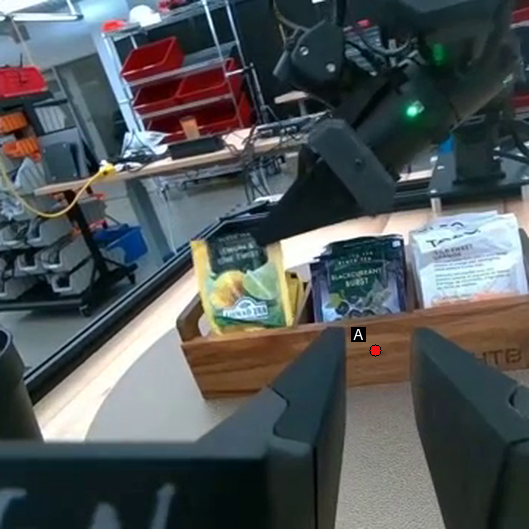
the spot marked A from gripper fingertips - 7.8 in
